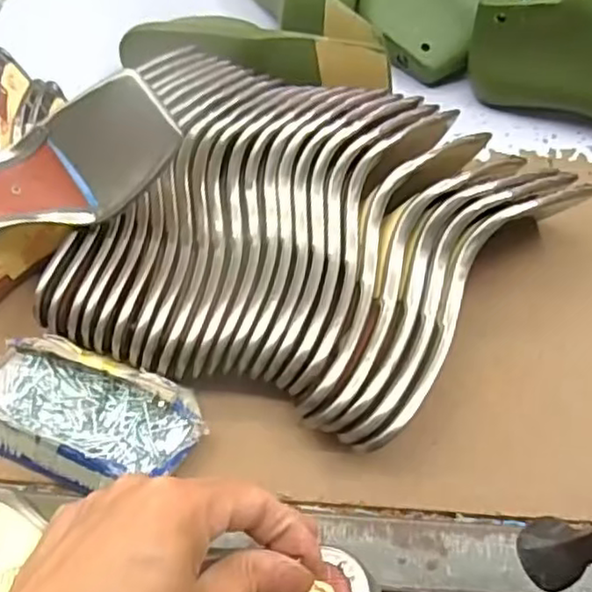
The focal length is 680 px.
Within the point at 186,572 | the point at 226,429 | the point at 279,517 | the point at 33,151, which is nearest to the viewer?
the point at 186,572

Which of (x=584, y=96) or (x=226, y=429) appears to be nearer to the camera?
(x=226, y=429)

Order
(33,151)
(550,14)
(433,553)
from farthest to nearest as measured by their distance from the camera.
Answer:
(550,14) → (33,151) → (433,553)

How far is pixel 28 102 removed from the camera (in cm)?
47.9

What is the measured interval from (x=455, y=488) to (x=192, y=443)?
14.9cm

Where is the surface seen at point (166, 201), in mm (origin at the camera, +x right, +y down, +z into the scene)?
(-86, -62, 449)

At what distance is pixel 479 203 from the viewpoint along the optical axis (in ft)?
1.334

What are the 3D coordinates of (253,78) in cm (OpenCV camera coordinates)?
(-3.1, -15.6, 49.1)

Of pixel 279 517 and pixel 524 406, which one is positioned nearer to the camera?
pixel 279 517

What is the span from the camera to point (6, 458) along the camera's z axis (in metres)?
0.397

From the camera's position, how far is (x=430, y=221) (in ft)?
1.361

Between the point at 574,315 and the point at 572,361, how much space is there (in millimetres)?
35

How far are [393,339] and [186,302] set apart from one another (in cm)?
12.4

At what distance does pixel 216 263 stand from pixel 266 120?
0.105 m

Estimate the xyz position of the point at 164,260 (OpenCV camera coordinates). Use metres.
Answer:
(-0.083, -0.022, 0.427)

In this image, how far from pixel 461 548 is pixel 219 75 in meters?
0.349

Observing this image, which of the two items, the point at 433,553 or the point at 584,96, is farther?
the point at 584,96

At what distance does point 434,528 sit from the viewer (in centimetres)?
36.3

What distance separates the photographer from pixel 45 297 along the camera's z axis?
16.57 inches

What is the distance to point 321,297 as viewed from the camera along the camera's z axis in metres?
0.404

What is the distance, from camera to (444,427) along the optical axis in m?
0.396

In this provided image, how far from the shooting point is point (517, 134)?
21.30 inches

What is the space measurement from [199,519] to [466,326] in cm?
25.0
